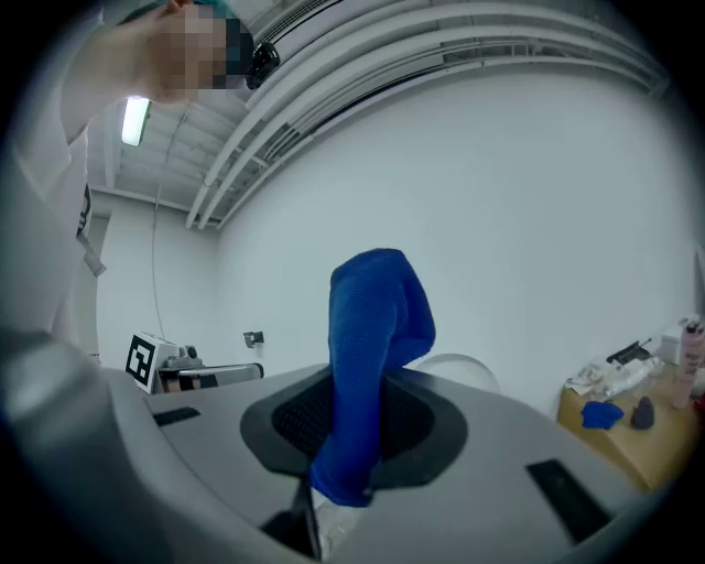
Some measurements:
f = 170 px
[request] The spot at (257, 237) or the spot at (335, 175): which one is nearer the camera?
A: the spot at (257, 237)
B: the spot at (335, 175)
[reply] B
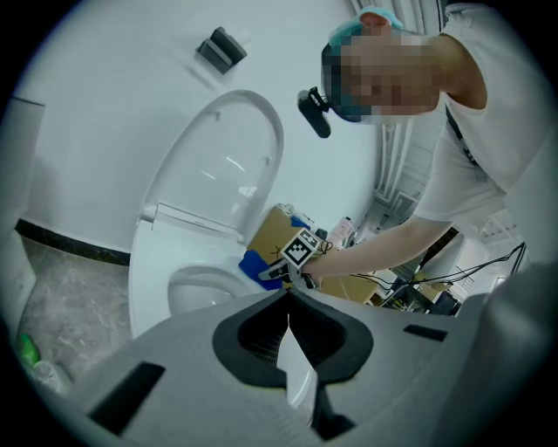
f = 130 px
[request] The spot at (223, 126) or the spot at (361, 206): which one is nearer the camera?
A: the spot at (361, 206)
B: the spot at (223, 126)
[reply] B
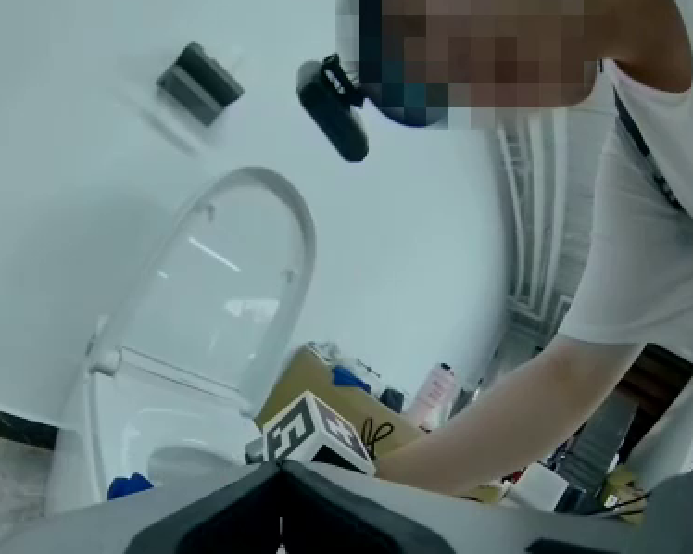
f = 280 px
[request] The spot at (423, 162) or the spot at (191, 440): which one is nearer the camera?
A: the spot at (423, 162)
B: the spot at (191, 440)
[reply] B
